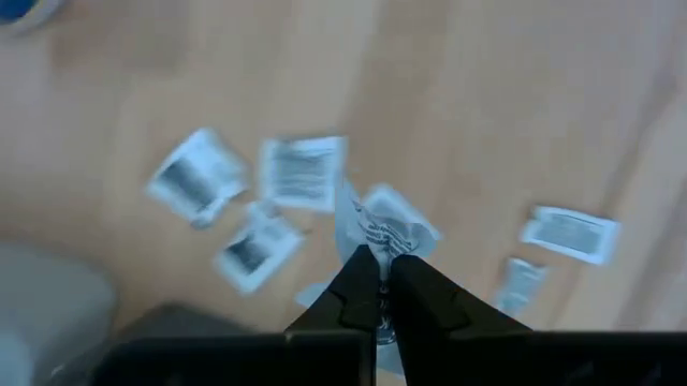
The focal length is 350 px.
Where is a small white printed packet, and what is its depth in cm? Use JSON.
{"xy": [199, 177], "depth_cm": 22.7}
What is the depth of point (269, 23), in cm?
21.2
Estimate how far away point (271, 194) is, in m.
0.231
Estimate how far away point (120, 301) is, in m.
0.249
